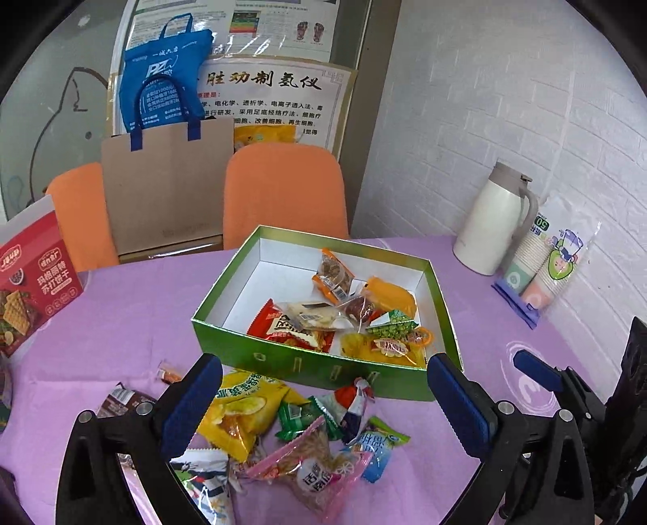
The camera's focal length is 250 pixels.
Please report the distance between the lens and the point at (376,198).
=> 101.5 cm.
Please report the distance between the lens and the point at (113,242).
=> 57.4 cm.
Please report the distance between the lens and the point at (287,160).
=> 63.1 cm.
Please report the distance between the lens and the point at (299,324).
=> 26.1 cm.
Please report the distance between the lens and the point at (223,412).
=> 16.4 cm.
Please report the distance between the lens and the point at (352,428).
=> 20.9 cm.
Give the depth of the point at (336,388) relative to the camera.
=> 25.0 cm.
